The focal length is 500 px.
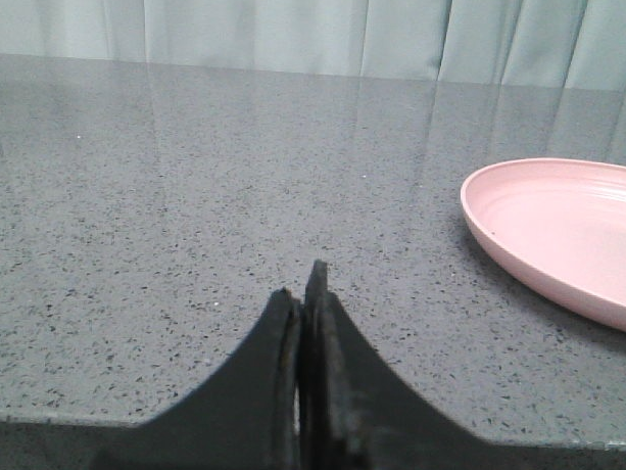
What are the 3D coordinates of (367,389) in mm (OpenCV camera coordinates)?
(8, 23, 76)

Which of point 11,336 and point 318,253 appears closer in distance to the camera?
point 11,336

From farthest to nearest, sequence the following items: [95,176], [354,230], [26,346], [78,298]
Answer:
1. [95,176]
2. [354,230]
3. [78,298]
4. [26,346]

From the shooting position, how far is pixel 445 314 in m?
0.247

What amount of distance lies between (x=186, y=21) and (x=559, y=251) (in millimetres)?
606

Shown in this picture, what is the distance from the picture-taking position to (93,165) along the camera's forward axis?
1.270 feet

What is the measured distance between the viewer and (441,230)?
1.059 ft

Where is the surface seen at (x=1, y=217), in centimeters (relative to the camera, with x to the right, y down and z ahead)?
(-19.0, -1.1, 30.7)

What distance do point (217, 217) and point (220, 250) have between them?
4.2 centimetres

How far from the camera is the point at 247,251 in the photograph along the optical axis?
28.7 cm

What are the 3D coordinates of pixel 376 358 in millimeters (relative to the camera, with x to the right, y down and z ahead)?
(11, 21, 89)

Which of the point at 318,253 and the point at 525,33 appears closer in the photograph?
the point at 318,253

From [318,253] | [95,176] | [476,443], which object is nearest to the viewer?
[476,443]

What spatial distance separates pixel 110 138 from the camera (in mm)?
443

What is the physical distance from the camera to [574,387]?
0.209 m

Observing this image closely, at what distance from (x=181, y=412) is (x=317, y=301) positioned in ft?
0.158

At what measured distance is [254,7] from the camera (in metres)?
0.699

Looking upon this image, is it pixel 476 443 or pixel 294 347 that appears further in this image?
pixel 294 347

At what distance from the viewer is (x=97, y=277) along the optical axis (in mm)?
258

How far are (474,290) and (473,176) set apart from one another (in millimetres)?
98

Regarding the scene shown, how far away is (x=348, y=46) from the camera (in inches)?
28.42

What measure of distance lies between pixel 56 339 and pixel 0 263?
78 mm

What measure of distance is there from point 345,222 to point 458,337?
0.117 meters
